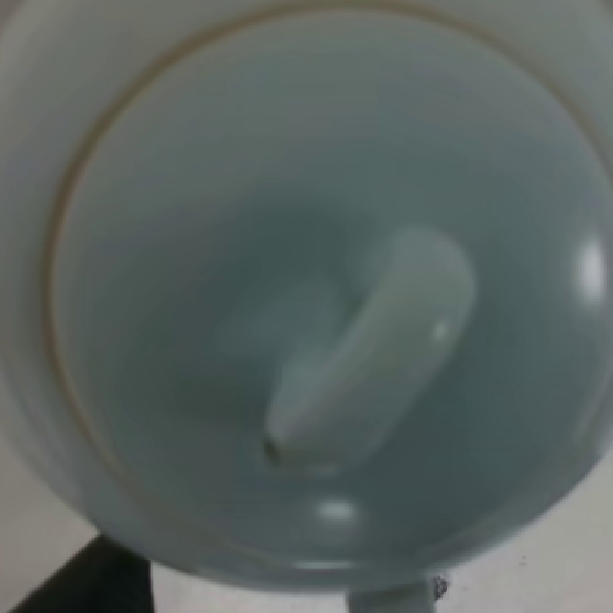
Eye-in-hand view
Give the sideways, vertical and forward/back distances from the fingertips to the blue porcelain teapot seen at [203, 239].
left: 1.7 centimeters, up: 5.6 centimeters, back: 3.8 centimeters
